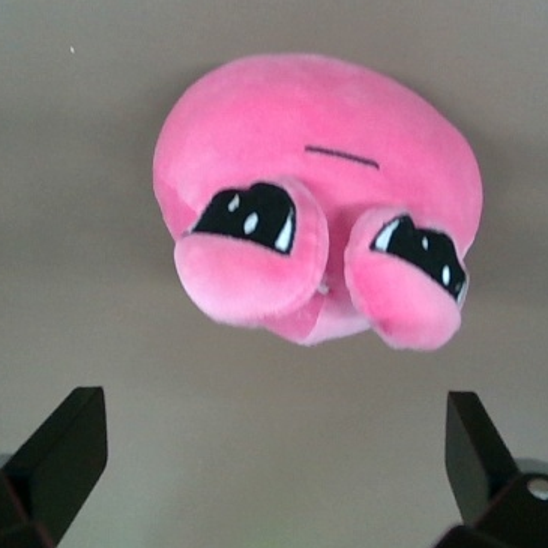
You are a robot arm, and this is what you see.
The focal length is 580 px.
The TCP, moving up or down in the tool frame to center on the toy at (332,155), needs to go 2.6 inches up.
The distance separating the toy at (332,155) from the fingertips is 5.0 inches.
